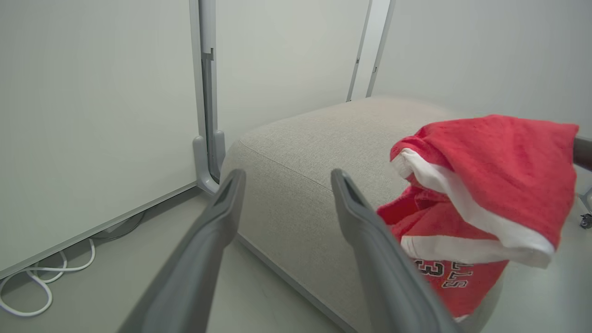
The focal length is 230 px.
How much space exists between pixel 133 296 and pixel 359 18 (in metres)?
1.513

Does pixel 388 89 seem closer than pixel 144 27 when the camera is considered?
No

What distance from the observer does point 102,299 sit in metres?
0.483

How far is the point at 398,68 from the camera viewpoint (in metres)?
1.277

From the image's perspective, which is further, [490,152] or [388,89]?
[388,89]

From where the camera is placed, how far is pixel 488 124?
0.169 metres

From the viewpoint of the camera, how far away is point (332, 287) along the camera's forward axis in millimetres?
392

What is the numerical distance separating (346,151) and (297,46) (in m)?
0.669

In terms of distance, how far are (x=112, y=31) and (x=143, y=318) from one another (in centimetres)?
61.5

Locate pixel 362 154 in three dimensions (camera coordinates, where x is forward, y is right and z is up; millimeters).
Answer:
(442, 130, 10)

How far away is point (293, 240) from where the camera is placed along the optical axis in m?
0.423

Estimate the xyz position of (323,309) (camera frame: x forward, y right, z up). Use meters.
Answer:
(0.451, 0.056, -0.305)

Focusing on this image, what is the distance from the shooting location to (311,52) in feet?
3.368

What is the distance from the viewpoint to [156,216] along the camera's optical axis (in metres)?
0.723

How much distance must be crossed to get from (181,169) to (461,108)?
128.3cm

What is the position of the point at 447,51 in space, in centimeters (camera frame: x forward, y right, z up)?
(108.6, 74.2, 52.8)

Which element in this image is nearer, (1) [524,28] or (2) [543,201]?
(2) [543,201]

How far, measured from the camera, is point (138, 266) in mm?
565

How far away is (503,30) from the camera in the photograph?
917 millimetres

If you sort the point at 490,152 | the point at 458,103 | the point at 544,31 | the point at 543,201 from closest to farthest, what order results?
1. the point at 543,201
2. the point at 490,152
3. the point at 544,31
4. the point at 458,103

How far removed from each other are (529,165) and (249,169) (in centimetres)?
40.9

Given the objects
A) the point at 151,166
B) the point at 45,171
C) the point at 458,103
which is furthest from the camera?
the point at 458,103

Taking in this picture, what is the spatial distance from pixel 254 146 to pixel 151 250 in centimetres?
43.6
